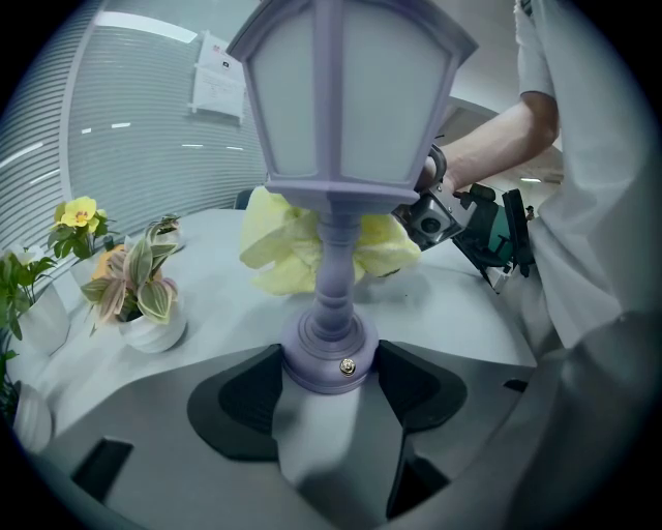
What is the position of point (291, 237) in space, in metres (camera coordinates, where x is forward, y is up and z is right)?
(0.083, 0.016, -0.023)

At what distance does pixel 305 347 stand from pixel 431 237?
0.15m

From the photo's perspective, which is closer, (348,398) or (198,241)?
(348,398)

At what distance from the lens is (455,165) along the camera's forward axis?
0.428 feet

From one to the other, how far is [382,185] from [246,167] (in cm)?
112.3

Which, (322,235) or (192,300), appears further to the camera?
(192,300)

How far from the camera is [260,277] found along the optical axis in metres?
0.10

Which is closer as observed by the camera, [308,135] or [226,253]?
[308,135]

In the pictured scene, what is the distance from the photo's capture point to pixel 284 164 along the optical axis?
0.04 meters

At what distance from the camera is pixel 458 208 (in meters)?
0.12

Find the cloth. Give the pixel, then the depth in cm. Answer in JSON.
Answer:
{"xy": [284, 244], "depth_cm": 8.8}

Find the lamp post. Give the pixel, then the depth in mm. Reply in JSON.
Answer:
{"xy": [333, 264], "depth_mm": 68}

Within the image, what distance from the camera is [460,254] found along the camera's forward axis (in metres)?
0.31

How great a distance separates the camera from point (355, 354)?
0.09 metres

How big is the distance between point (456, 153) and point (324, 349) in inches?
9.39

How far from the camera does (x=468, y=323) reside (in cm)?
13.6

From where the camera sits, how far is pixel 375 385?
88 millimetres

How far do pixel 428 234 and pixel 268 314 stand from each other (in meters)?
0.17

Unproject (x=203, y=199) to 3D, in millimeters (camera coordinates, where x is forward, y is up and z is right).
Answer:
(612, 337, -648)
